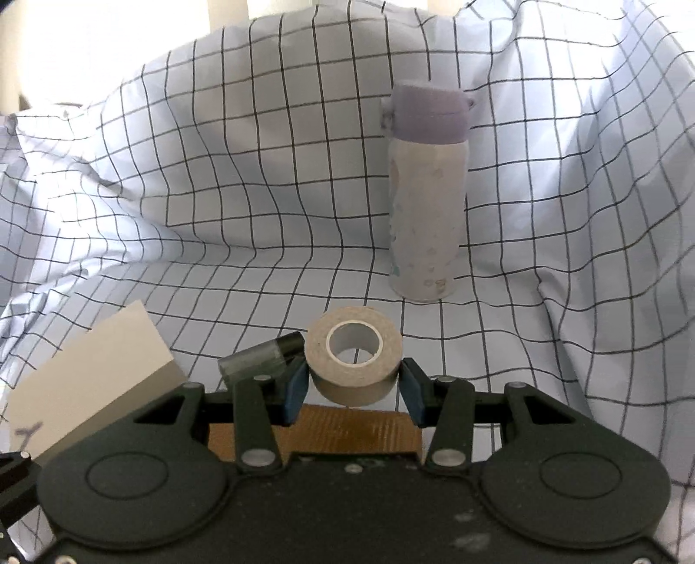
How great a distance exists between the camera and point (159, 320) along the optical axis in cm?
28.5

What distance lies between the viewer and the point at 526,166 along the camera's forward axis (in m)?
0.260

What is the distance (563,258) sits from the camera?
0.255 metres

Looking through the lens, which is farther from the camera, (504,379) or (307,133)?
(307,133)

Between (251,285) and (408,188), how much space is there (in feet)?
0.611

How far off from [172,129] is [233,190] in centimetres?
10.5

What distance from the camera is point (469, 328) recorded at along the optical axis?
0.255m

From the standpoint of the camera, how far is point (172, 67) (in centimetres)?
24.7

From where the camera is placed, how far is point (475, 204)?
288 millimetres

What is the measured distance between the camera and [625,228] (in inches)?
7.34

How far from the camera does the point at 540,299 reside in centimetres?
26.1

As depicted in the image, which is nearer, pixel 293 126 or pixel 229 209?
pixel 293 126

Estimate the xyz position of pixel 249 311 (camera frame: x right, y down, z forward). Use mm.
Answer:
(-100, 23, 292)

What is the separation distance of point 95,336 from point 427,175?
292mm

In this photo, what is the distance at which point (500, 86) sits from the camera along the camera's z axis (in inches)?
8.80

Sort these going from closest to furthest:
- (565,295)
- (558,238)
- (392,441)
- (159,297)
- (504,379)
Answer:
1. (392,441)
2. (504,379)
3. (565,295)
4. (558,238)
5. (159,297)

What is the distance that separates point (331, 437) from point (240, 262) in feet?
0.793

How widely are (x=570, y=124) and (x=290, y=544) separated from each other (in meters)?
0.350

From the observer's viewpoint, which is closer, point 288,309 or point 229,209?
point 288,309

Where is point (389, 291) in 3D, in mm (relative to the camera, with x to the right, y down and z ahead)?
(31, 4, 302)

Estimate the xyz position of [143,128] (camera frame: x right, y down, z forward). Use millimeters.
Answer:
(-243, -181, 276)

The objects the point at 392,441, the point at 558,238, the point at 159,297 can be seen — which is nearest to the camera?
the point at 392,441
